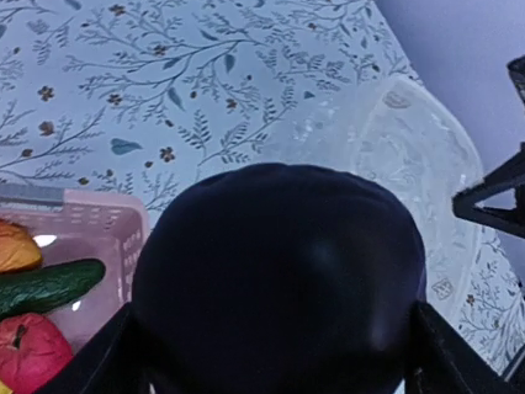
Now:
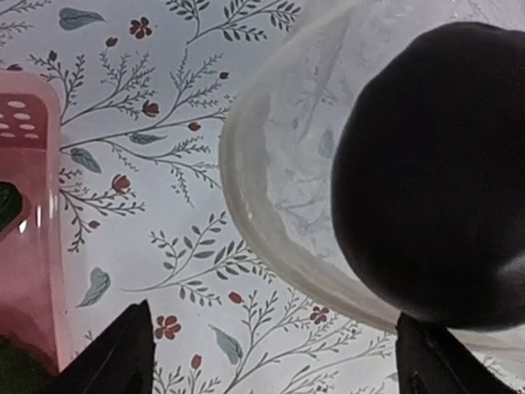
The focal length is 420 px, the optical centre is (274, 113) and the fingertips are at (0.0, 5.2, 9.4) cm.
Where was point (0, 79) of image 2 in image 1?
[109, 197]
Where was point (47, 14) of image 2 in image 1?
[102, 142]
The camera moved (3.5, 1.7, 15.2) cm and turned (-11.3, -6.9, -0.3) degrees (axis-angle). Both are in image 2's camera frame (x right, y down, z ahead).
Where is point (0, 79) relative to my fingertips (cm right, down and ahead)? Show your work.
Same point in image 1: (109, 197)
Lens distortion: too large to triangulate
Depth ~ 15.8 cm
Right of the camera ~ -12.1 cm
Down from the camera ~ -1.5 cm
From the fingertips = (right, down, depth) - fingertips = (-12.1, -1.5, 15.8) - (0.0, 5.2, 9.4) = (-12.1, -6.7, 6.4) cm
Would the fingertips close on that exact spot? no
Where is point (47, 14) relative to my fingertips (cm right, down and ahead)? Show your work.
Same point in image 1: (102, 142)
Lens distortion: too large to triangulate
Depth ~ 25.7 cm
Right of the camera ~ -15.7 cm
Down from the camera ~ -6.9 cm
From the fingertips = (right, down, depth) - fingertips = (-15.7, -6.9, 25.7) - (0.0, 5.2, 9.4) = (-15.7, -12.1, 16.3) cm
Would the fingertips close on that exact spot? no
